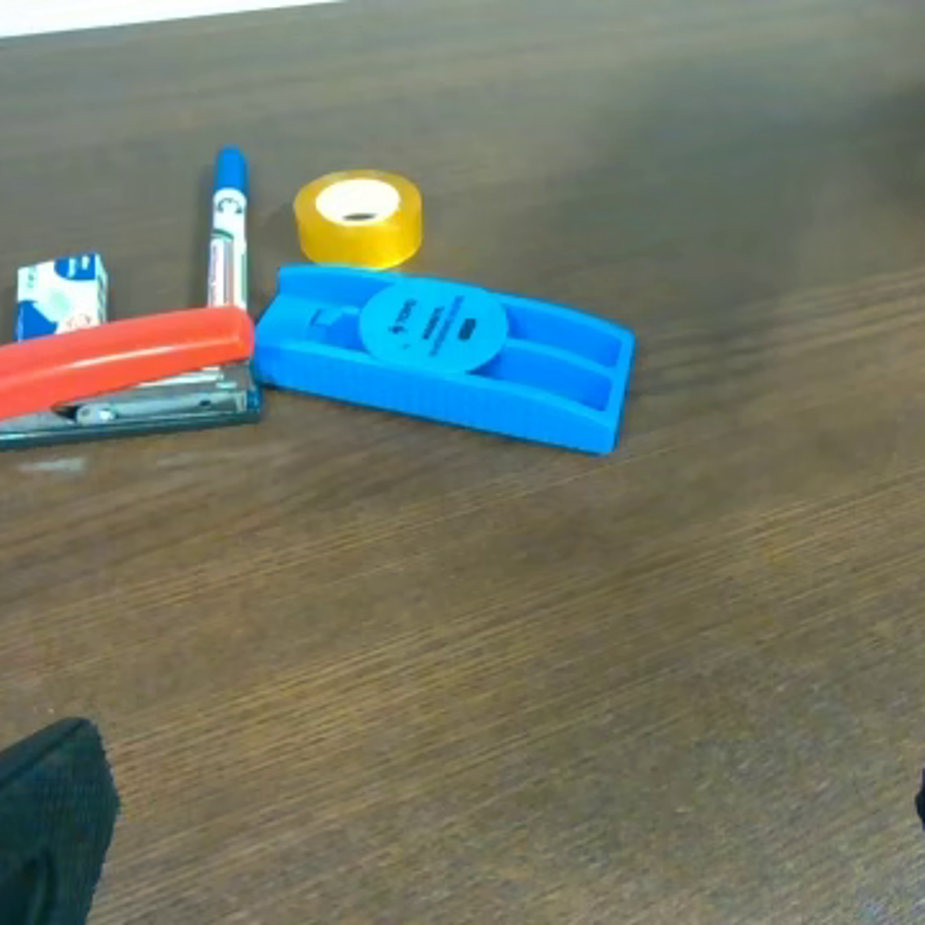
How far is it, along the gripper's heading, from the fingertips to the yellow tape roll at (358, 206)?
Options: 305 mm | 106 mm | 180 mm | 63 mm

305 mm

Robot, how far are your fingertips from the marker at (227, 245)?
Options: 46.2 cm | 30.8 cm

30.8 cm

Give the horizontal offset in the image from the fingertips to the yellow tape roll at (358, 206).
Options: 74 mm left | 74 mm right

74 mm left

